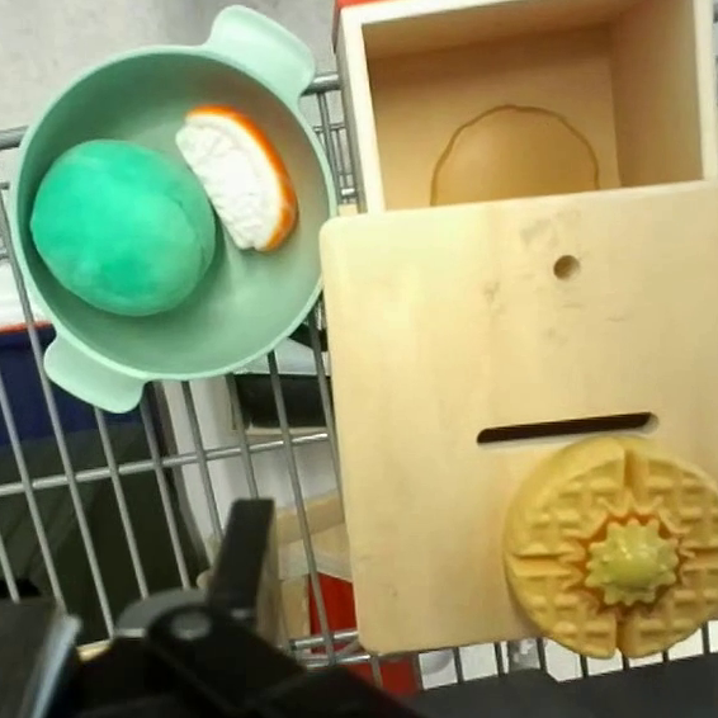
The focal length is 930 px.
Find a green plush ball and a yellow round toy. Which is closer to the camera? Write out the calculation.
Green plush ball: pixel (124, 226), depth ≈ 32.1 cm
Yellow round toy: pixel (628, 548), depth ≈ 28.9 cm
Comparison: 28.9 < 32.1
Closer to the camera: yellow round toy
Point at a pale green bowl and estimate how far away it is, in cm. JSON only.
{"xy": [261, 301], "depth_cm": 37.0}
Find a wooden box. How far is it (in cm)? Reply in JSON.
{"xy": [431, 345], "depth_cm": 29.3}
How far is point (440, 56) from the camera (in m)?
0.35
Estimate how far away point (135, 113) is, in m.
0.35
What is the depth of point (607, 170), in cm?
37.0
